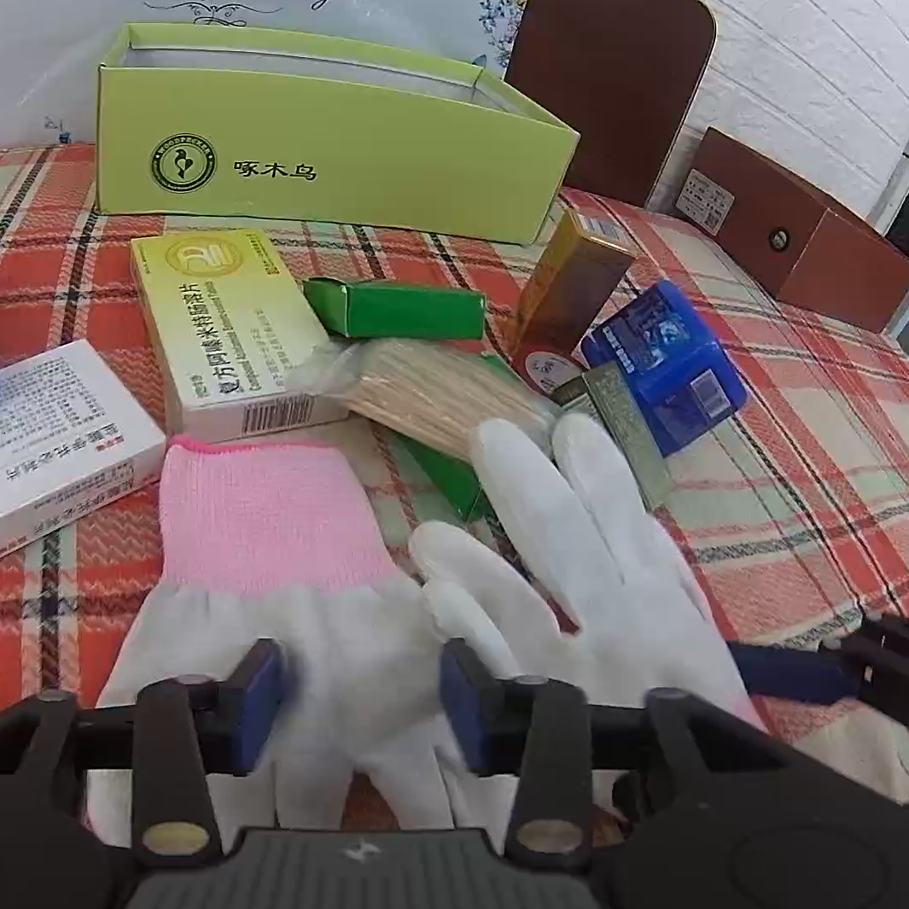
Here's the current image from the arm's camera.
Operator: If the pink cuff gets towed away from the middle of the image, which side goes last, left or right?
A) right B) left
Robot: A
Operator: To slide the pink cuff to the horizontal centre of the photo, which way should it move, left or right?
A) right B) left
Robot: A
